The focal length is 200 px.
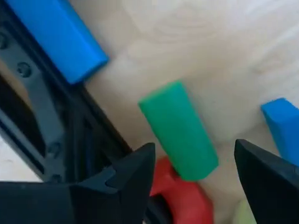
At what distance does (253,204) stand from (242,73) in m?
0.086

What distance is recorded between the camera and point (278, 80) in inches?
5.05

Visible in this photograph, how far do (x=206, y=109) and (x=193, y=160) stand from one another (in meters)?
0.039

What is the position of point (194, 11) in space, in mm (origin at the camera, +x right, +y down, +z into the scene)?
(29, -64, 126)

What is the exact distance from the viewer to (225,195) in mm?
173

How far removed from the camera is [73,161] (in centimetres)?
13.1

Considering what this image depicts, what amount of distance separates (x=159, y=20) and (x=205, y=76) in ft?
0.159

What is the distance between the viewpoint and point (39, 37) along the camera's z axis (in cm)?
13.8

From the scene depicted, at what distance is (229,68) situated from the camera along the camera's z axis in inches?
5.25

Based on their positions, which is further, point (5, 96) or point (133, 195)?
point (5, 96)

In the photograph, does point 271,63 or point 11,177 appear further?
point 11,177

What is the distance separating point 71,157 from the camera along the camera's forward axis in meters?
0.130

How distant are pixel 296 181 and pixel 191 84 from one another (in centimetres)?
9.7

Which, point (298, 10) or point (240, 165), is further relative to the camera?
point (298, 10)

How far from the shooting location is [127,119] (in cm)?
16.6

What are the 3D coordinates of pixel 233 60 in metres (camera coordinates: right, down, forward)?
(0.057, -0.035, 0.131)

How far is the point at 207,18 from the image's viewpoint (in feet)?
0.412
